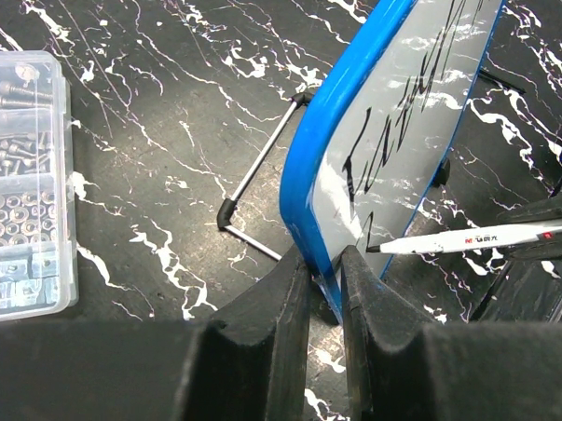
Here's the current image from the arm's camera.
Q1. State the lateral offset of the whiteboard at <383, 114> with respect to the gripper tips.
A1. Right 1.6 cm

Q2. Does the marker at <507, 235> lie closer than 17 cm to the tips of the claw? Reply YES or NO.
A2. YES

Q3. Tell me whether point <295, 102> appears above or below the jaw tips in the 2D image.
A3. Above

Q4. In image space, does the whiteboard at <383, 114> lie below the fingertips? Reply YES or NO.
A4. NO

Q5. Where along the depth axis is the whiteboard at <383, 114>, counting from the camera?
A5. 10.6 cm

